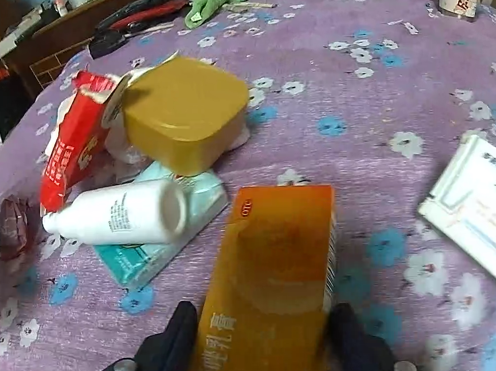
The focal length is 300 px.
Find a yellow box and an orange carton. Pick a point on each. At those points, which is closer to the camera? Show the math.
Yellow box: pixel (184, 110), depth ≈ 14.5 cm
Orange carton: pixel (258, 359), depth ≈ 9.4 cm
Compare the depths: 9.4 < 14.5
Closer to the camera: orange carton
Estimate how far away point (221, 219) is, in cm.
16.5
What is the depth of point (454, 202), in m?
0.123
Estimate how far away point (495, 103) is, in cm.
18.9
